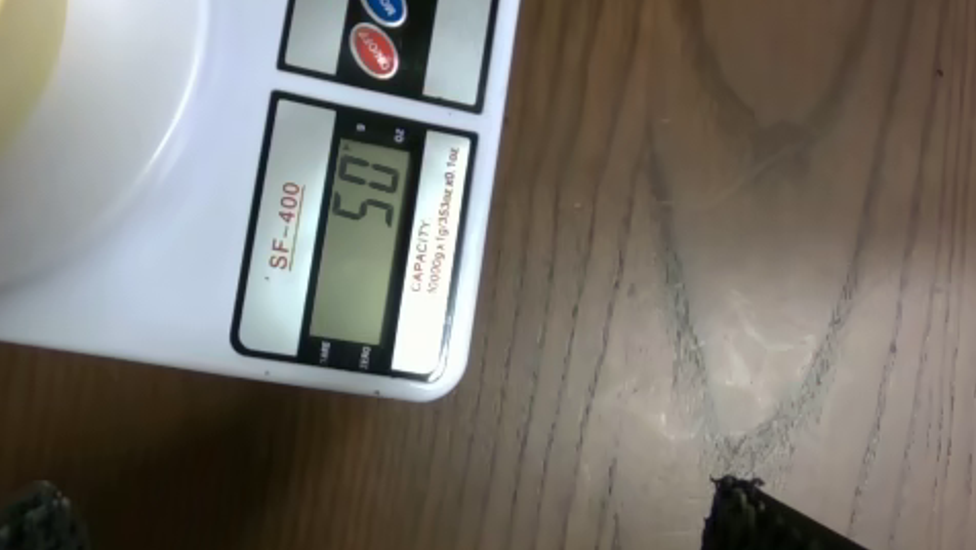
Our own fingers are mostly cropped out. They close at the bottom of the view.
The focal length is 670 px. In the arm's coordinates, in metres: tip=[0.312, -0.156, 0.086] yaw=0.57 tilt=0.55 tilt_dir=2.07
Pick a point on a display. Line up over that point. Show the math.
Display: at (363, 220)
Where the gripper would land: (379, 439)
Error right in the picture: about -0.005 m
Error up in the picture: about 0.059 m
Picture right, in the arm's axes = (cos(yaw), sin(yaw)) = (cos(0.57), sin(0.57)) = (0.842, 0.540)
Picture up, in the arm's axes = (-sin(yaw), cos(yaw)) = (-0.540, 0.842)
Move = error right * picture right + error up * picture up = -0.005 * (0.842, 0.540) + 0.059 * (-0.540, 0.842) = (-0.036, 0.047) m
New position = tip + move = (0.312, -0.156) + (-0.036, 0.047) = (0.276, -0.109) m
Length of the move = sqrt((-0.036)^2 + 0.047^2) = 0.059 m
Lined up before moving (within 0.02 m)? 0.059 >= 0.02, so no
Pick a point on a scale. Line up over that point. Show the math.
Scale: at (222, 218)
Where the gripper would land: (379, 439)
Error right in the picture: about -0.040 m
Error up in the picture: about 0.058 m
Picture right, in the arm's axes = (cos(yaw), sin(yaw)) = (cos(0.57), sin(0.57)) = (0.842, 0.540)
Picture up, in the arm's axes = (-sin(yaw), cos(yaw)) = (-0.540, 0.842)
Move = error right * picture right + error up * picture up = -0.040 * (0.842, 0.540) + 0.058 * (-0.540, 0.842) = (-0.065, 0.027) m
New position = tip + move = (0.312, -0.156) + (-0.065, 0.027) = (0.247, -0.129) m
Length of the move = sqrt((-0.065)^2 + 0.027^2) = 0.070 m
Lined up before moving (within 0.02 m)? 0.070 >= 0.02, so no
